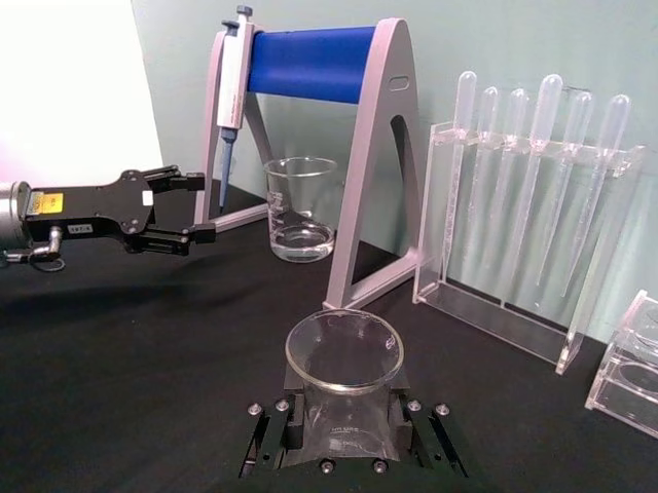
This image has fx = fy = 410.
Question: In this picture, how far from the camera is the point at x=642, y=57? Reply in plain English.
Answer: From the viewpoint of this photo, the point at x=642, y=57 is 11.6 inches away.

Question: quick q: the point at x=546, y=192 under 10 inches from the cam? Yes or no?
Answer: No

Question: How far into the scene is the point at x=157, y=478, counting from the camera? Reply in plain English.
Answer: The distance between the camera and the point at x=157, y=478 comes out to 10.1 inches.

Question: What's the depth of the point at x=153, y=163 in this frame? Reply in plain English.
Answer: The camera sees the point at x=153, y=163 at a depth of 40.7 inches.

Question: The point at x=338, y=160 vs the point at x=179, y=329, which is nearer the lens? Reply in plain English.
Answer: Depth-wise, of the point at x=338, y=160 and the point at x=179, y=329, the nearer is the point at x=179, y=329.

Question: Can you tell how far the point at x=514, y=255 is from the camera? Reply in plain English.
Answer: Looking through the camera, the point at x=514, y=255 is about 16.0 inches away.

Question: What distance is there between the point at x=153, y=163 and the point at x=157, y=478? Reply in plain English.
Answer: The vector from the point at x=153, y=163 to the point at x=157, y=478 has a length of 36.2 inches.

